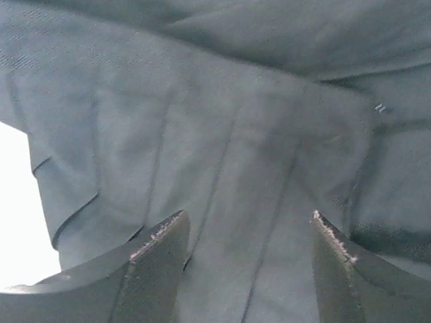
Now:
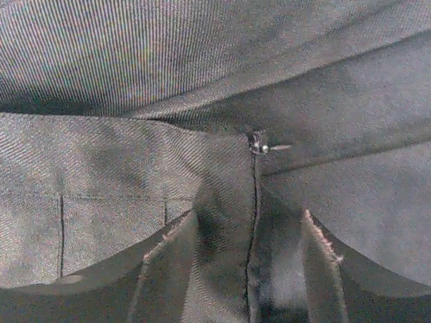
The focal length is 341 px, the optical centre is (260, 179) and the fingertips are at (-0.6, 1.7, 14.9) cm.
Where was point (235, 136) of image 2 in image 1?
[365, 99]
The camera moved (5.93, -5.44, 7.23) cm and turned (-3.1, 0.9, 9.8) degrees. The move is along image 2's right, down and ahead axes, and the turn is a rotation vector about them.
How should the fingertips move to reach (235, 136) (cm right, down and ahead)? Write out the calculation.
Match in image 1: (365, 99)
Lens distortion: small
With the camera's turn undone = (365, 99) rotated by (3.1, -0.9, -9.8) degrees = (344, 63)
Parallax in x = 344 - 235 = 109 px
Pixels from centre = 344 - 260 = 84 px
Depth = (focal length · move right - pixels from centre · move ahead) / parallax = (341 · 5.93 - 84 · 7.23) / 109 = (2022.13 - 607.32) / 109 = 1414.81 / 109 = 13.0 cm
Right of the camera = (x - centre x) · depth / focal length = (235 - 260) · 13.0 / 341 = -1.0 cm
Down from the camera = (y - centre y) · depth / focal length = (136 - 179) · 13.0 / 341 = -1.6 cm
Offset = (right, down, depth) - fingertips = (-1.0, -1.6, 13.0) - (-0.6, 1.7, 14.9) = (-0.4, -3.3, -1.9) cm
Would closing now pinch that exact spot? no
